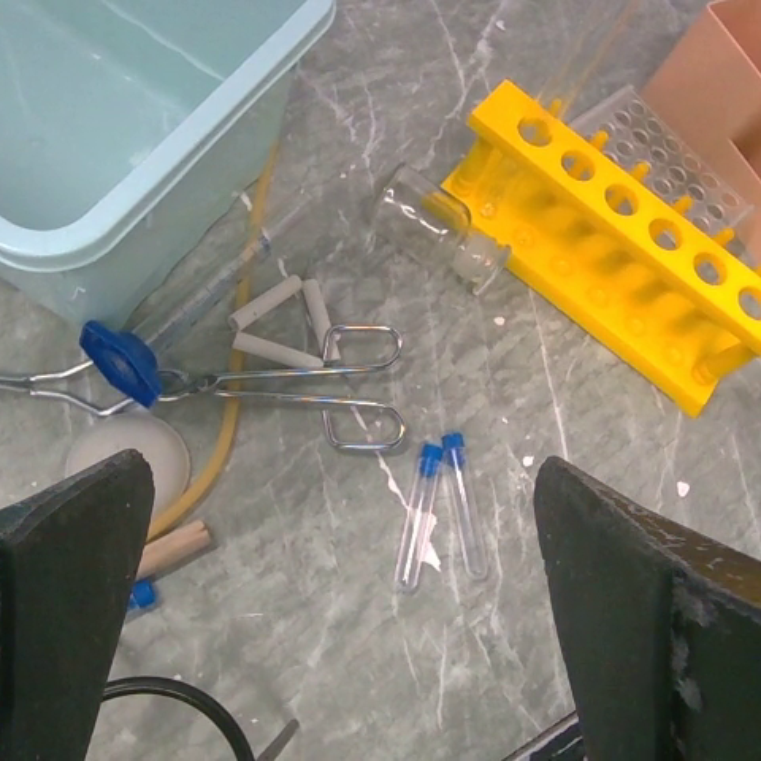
How far must the end effector move forward until its tips are level with the teal tub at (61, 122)? I need it in mm. about 322 millimeters
Is the target, the teal tub, left or right of where the fingers are? left
